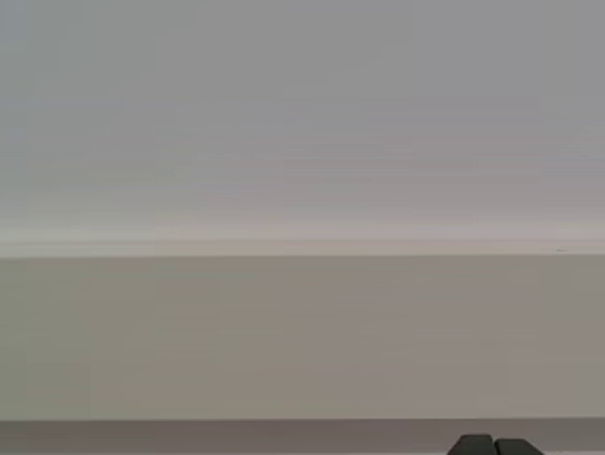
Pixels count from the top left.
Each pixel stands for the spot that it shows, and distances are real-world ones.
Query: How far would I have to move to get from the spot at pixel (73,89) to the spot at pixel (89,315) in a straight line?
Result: 0.119 metres.
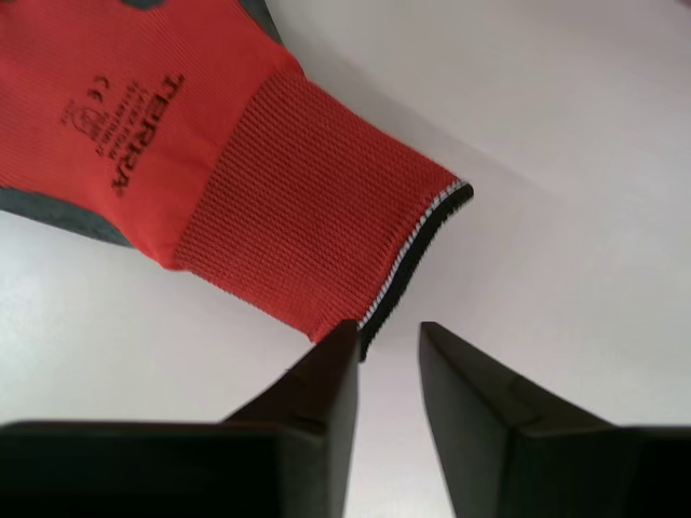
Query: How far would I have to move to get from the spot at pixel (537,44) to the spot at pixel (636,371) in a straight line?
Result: 0.140 metres.
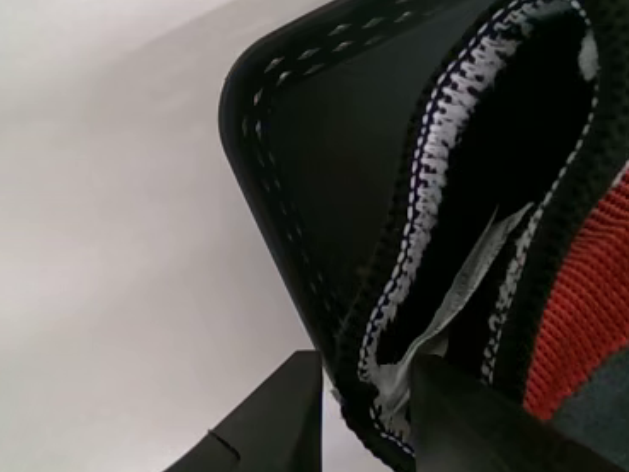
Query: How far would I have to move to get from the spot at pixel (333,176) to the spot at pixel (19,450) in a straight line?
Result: 0.185 metres.
